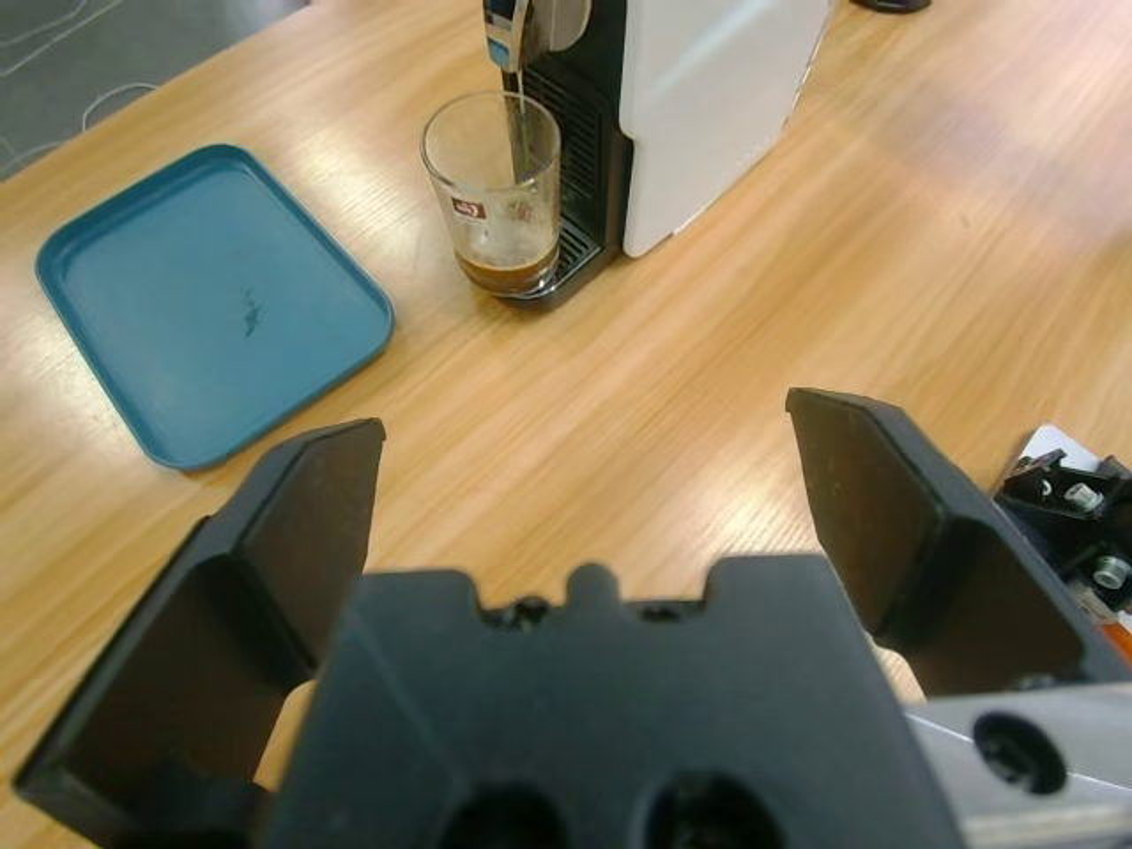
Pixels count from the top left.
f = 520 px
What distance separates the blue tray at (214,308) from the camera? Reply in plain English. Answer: The distance between the lens and the blue tray at (214,308) is 35.6 cm.
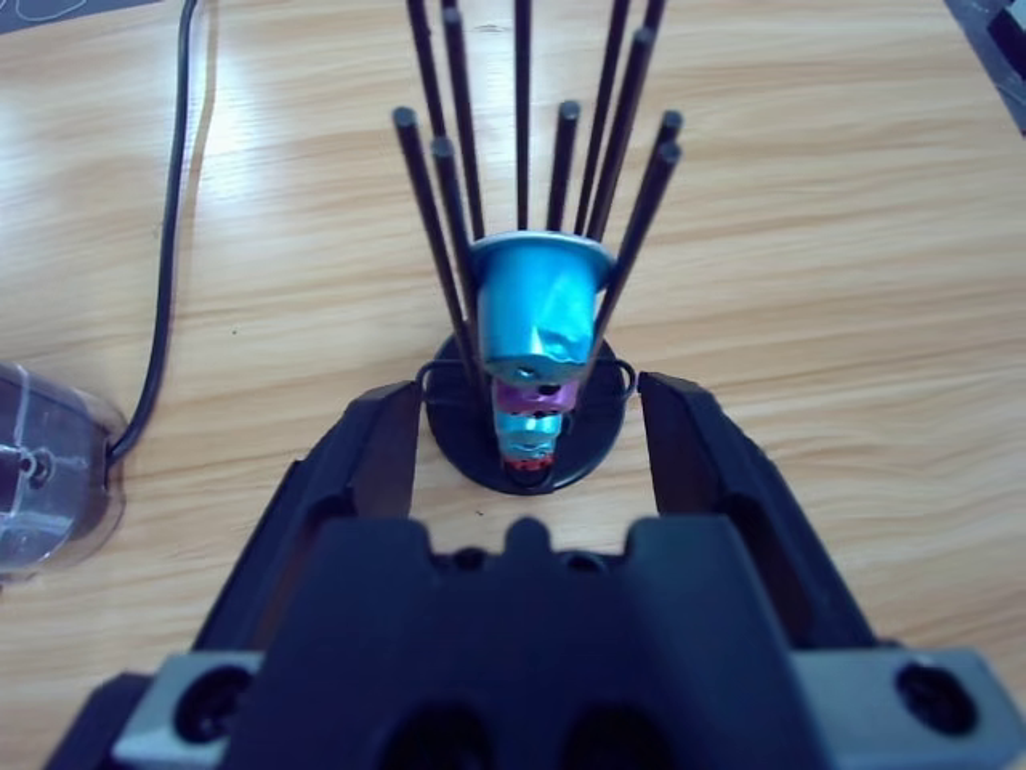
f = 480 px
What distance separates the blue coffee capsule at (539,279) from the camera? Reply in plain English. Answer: The distance between the lens and the blue coffee capsule at (539,279) is 9.7 cm.
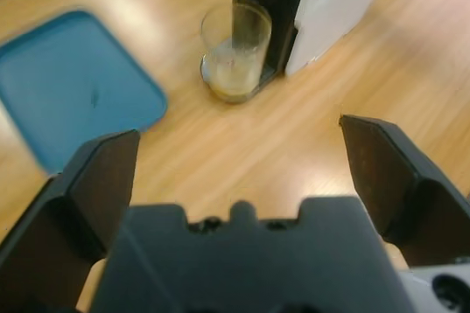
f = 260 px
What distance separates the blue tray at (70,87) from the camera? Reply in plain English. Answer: The distance between the lens and the blue tray at (70,87) is 34.7 cm.
